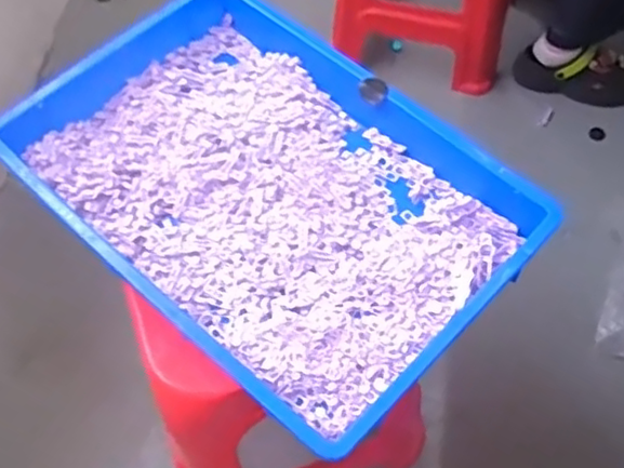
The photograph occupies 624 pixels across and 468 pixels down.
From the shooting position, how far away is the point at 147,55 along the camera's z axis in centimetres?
87.6

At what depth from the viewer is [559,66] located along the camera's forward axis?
1.369 metres

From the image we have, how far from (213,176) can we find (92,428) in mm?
673

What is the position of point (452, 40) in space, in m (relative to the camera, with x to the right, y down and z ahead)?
(0.279, -0.373, 1.356)

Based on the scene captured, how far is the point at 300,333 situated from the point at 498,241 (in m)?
0.242

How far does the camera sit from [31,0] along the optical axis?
1.471 meters

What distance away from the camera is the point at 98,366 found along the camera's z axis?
1.224 m

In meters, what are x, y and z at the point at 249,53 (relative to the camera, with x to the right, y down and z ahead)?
(-0.080, -0.230, 0.913)

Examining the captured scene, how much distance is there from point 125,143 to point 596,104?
3.214 feet

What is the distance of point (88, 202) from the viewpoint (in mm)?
779

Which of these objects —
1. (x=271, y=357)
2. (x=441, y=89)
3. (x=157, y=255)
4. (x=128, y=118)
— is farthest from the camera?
(x=441, y=89)

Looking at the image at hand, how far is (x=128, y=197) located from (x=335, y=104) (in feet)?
0.910

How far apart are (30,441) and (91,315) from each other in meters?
0.247

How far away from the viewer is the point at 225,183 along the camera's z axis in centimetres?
78.4

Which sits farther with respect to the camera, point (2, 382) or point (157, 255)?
point (2, 382)

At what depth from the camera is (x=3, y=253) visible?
121.9 centimetres

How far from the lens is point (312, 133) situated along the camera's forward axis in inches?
32.32

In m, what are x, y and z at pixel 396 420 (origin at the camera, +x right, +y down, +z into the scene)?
(0.141, 0.313, 1.073)

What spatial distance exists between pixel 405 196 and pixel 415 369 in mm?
240

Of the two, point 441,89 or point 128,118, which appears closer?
point 128,118

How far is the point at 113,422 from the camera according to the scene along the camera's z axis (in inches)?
48.50

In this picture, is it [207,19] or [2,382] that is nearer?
[207,19]

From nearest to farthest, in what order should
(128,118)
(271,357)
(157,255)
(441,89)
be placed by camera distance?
(271,357) → (157,255) → (128,118) → (441,89)
